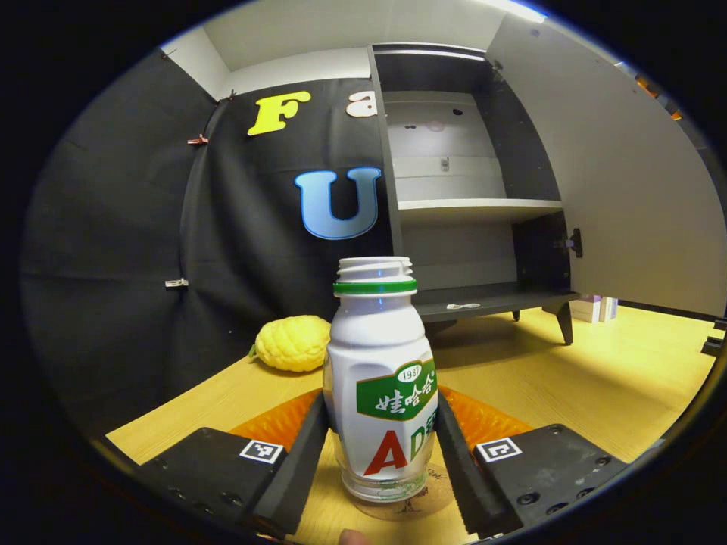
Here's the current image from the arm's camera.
Along the camera's viewing axis, the white bottle at (380, 378) is 91 mm out.
Between pixel (507, 244) and the yellow bumpy fruit at (293, 342), the greater distance from the camera belongs to pixel (507, 244).
From the viewpoint of this photo, the grey cabinet at (471, 204) is 369 mm away.
In the real scene, the yellow bumpy fruit at (293, 342) and the grey cabinet at (471, 204) are separated by 438 mm, point to point.
From the lens, the small white scrap at (465, 306) is about 394 mm away.
